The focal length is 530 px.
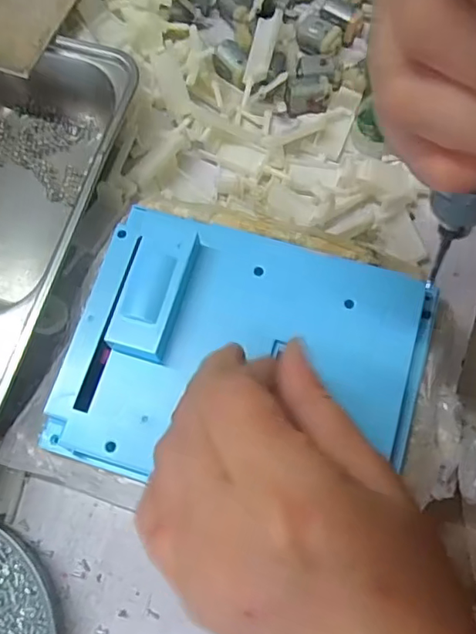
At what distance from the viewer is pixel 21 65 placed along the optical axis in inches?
11.70

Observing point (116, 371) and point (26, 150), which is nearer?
point (116, 371)

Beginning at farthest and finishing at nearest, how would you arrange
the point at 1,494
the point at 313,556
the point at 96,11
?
1. the point at 96,11
2. the point at 1,494
3. the point at 313,556

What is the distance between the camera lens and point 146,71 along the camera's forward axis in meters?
0.336

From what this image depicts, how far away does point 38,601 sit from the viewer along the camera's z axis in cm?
25.3

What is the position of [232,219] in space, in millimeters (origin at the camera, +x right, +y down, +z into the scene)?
(-3, -51, 282)

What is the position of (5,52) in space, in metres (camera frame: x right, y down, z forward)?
(-0.132, -0.149, 0.299)

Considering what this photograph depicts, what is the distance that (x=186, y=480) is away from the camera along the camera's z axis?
0.538ft

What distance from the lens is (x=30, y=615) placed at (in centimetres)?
25.1

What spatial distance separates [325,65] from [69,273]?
204 millimetres

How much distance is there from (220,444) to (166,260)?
0.107m

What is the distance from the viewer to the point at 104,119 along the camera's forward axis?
1.084 feet

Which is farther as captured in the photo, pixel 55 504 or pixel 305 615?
pixel 55 504

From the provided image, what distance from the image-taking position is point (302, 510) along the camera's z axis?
0.446 feet

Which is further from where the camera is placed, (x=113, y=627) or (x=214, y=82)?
(x=214, y=82)

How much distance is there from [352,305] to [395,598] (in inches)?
5.27

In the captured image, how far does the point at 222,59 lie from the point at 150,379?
218 millimetres

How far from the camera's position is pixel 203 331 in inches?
9.59

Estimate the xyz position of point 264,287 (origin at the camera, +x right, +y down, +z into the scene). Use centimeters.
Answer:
(1.2, -1.4, 25.0)

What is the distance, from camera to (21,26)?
1.001 ft

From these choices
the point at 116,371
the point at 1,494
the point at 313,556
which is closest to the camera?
the point at 313,556

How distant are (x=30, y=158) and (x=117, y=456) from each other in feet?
0.667

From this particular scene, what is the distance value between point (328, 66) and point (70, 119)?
16.4cm
